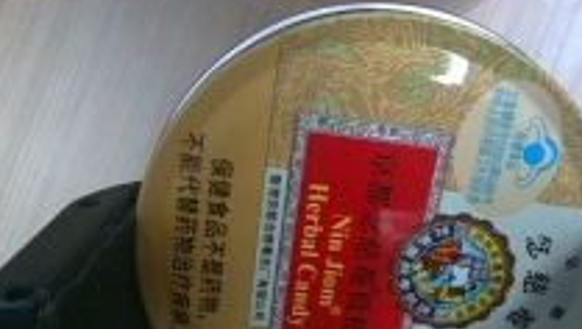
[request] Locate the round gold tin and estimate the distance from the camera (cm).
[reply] (377, 235), 8 cm
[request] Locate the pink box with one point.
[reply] I can't answer that: there isn't a pink box in the photo.
